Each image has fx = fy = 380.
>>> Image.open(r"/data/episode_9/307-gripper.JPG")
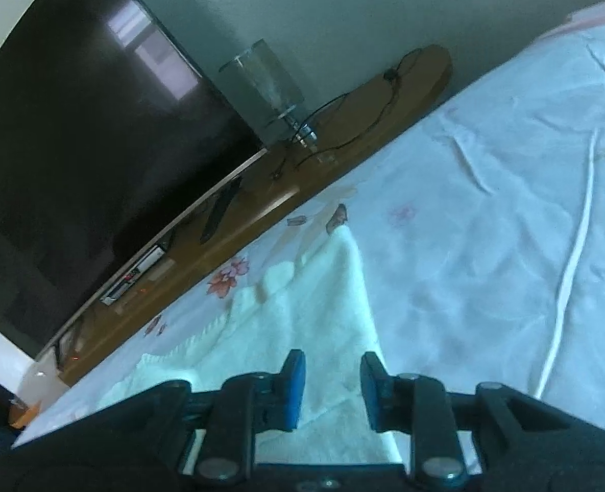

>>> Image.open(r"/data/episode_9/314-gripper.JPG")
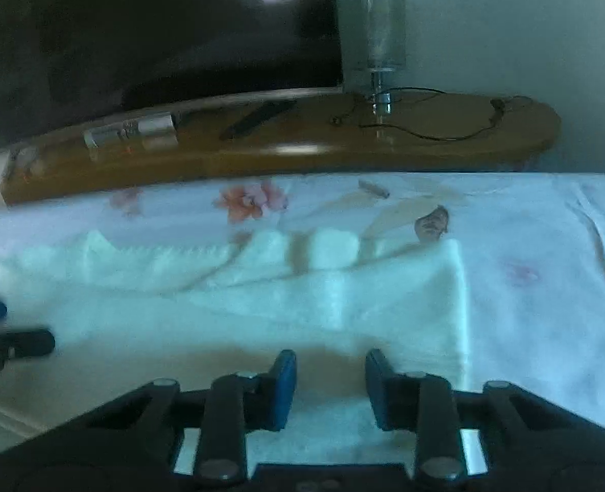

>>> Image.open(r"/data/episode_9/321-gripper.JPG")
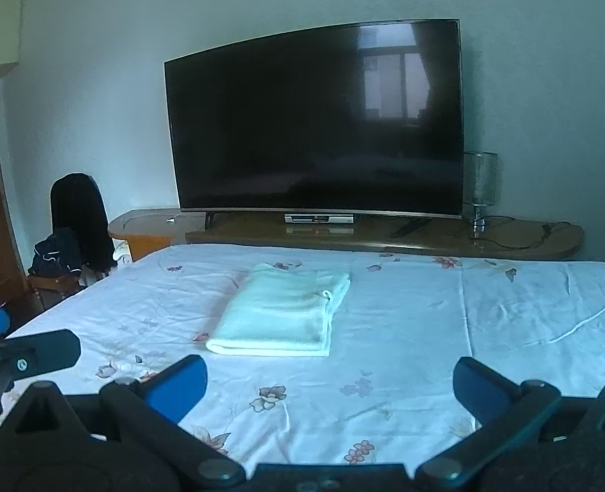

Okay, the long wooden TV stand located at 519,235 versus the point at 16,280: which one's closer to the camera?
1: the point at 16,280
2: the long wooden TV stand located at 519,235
2
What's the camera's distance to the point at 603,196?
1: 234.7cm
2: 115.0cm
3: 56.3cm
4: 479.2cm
2
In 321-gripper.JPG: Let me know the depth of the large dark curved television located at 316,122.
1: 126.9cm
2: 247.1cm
1
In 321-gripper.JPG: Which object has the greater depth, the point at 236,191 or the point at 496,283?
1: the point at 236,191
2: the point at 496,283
1
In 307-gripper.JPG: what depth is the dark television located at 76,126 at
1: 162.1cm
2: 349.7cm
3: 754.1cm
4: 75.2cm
4
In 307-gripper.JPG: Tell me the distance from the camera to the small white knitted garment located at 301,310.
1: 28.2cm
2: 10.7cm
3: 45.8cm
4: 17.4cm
1
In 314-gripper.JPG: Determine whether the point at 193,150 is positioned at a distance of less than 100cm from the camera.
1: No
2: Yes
2
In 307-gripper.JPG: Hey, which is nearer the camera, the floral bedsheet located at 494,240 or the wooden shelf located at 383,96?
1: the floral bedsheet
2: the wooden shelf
1
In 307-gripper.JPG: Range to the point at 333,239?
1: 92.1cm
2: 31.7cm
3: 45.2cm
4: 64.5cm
2
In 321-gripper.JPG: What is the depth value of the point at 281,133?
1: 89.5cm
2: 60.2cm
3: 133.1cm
3
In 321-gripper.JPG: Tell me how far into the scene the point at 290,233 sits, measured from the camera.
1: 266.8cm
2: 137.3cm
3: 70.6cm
2
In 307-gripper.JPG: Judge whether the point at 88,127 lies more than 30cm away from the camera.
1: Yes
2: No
1
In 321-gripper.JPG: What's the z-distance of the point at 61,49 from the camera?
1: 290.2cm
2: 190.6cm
2
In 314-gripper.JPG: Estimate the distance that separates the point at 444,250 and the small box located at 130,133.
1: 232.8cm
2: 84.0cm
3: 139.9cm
2
